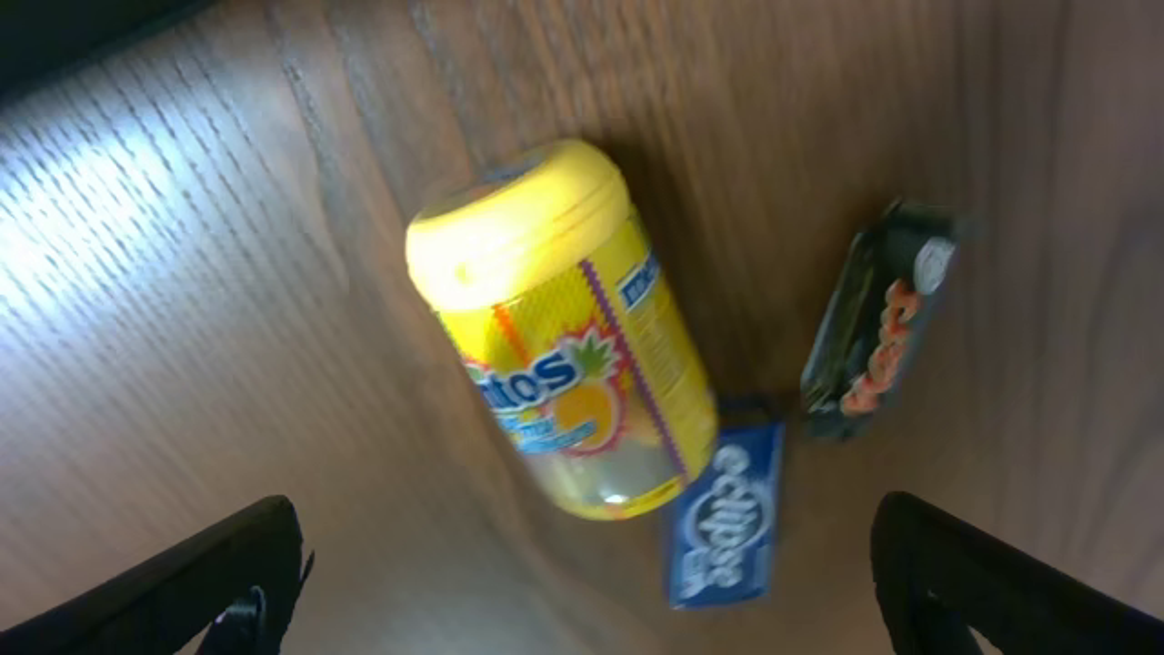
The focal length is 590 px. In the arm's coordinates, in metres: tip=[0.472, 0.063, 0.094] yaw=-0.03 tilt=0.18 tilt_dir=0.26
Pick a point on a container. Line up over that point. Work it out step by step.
Container: at (535, 273)
Where the gripper would land: (541, 396)
Offset right in the image ≈ -0.001 m
Offset up in the image ≈ 0.031 m
Image right, in the arm's axes = (cos(yaw), sin(yaw)) = (cos(-0.03), sin(-0.03)) = (1.000, -0.030)
Image up, in the arm's axes = (-sin(yaw), cos(yaw)) = (0.030, 1.000)
Move = offset right × image right + offset up × image up = -0.001 × (1.000, -0.030) + 0.031 × (0.030, 1.000) = (0.000, 0.031) m
Goal = tip + move = (0.472, 0.063) + (0.000, 0.031) = (0.472, 0.094) m
Distance to move = √(0.000² + 0.031²) = 0.031 m
Lined up already (within 0.02 m)? 0.031 ≥ 0.02, so no
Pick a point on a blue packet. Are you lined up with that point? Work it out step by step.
Blue packet: at (724, 508)
Where the gripper would land: (541, 396)
Offset right in the image ≈ 0.066 m
Offset up in the image ≈ -0.067 m
Image right, in the arm's axes = (cos(yaw), sin(yaw)) = (cos(-0.03), sin(-0.03)) = (1.000, -0.030)
Image up, in the arm's axes = (-sin(yaw), cos(yaw)) = (0.030, 1.000)
Move = offset right × image right + offset up × image up = 0.066 × (1.000, -0.030) + (-0.067) × (0.030, 1.000) = (0.064, -0.069) m
Goal = tip + move = (0.472, 0.063) + (0.064, -0.069) = (0.536, -0.006) m
Distance to move = √(0.064² + (-0.069)²) = 0.094 m
Lined up (within 0.02 m)? 0.094 ≥ 0.02, so no
